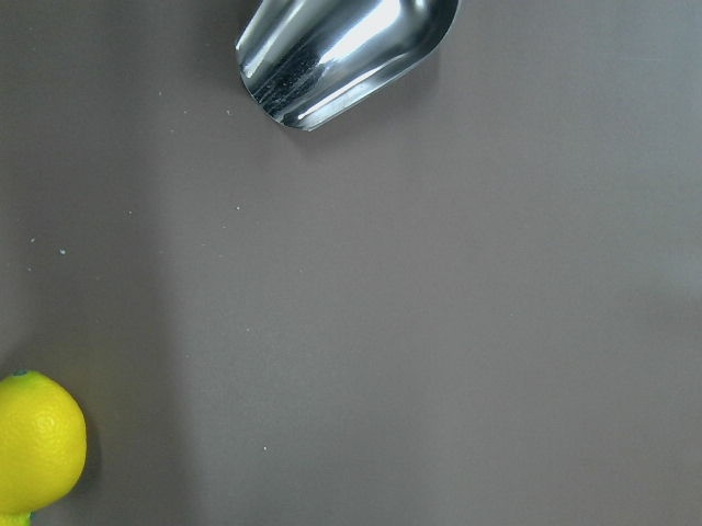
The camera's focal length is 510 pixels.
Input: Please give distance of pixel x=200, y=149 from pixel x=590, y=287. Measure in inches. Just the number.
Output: 12
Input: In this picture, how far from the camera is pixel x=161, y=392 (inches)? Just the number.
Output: 14
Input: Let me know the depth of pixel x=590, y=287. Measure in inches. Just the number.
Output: 16
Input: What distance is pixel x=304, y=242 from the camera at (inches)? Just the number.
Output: 14
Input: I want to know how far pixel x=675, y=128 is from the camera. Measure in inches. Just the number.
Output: 15
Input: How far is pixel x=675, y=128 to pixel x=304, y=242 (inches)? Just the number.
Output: 11
